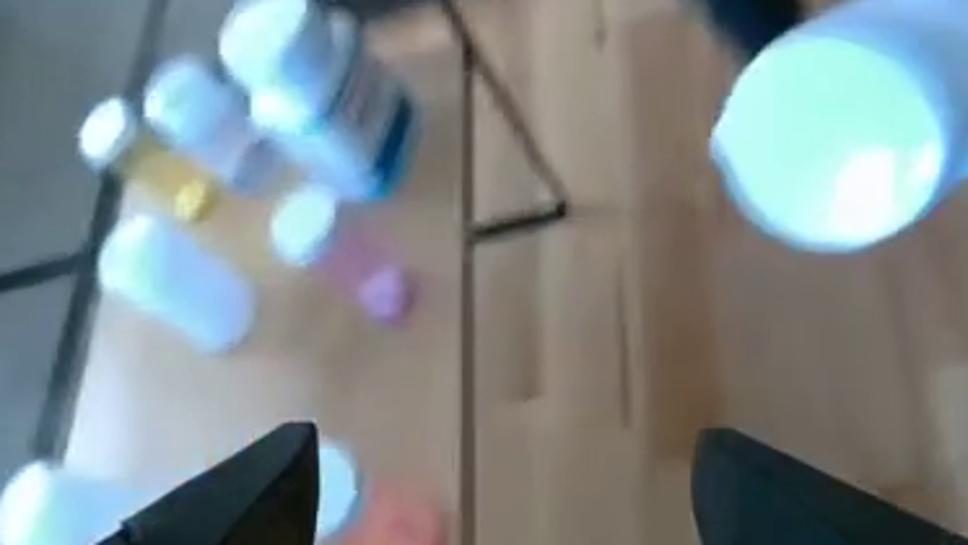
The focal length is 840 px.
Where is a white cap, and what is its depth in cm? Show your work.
Position in the image: (304, 211)
Opposite edges: (289, 264), (316, 185)
Size in the image = sqrt((316 - 289)^2 + (264 - 185)^2) = 83 px
True size: about 2.8 cm
Depth = focal length * true size / size in the image = 840 * 2.8 / 83 = 28.3 cm
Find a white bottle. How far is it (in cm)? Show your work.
Position in the image: (162, 271)
Opposite edges: (108, 236), (250, 327)
Size in the image = sqrt((250 - 108)^2 + (327 - 236)^2) = 169 px
True size: about 6.7 cm
Depth = focal length * true size / size in the image = 840 * 6.7 / 169 = 33.3 cm
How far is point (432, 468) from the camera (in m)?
0.28
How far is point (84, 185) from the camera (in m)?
2.25
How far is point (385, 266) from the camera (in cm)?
32.1
